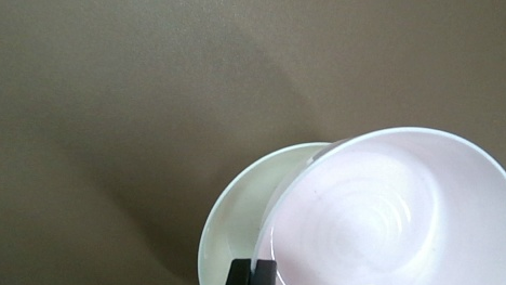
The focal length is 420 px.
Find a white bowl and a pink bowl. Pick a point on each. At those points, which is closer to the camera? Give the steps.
White bowl: pixel (238, 219), depth ≈ 24.1 cm
Pink bowl: pixel (405, 241), depth ≈ 20.2 cm
Compare the depths: 20.2 < 24.1
Answer: pink bowl
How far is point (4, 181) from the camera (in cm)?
22.5
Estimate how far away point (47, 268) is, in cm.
23.2
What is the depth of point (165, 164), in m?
0.241
